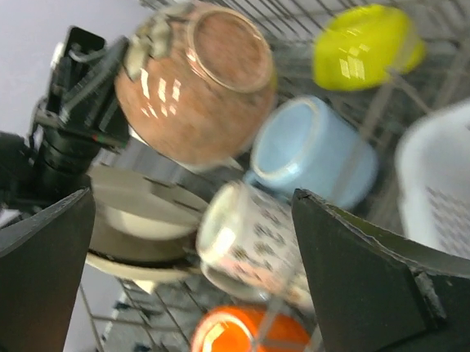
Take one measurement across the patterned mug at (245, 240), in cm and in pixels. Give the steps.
Real size ≈ 11.2 cm
Edge pixels: (232, 181), (259, 297)
Size in the image = sqrt((259 - 232)^2 + (297 - 181)^2) = 119 px
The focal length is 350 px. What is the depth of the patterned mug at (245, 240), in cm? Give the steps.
Depth = focal length * real size / size in the image = 350 * 11.2 / 119 = 32.9 cm
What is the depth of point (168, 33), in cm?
23.2
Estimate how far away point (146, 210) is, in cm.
43.4
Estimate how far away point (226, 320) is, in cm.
31.2
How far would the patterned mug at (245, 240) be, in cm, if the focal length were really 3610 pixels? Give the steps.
Depth = focal length * real size / size in the image = 3610 * 11.2 / 119 = 339.8 cm
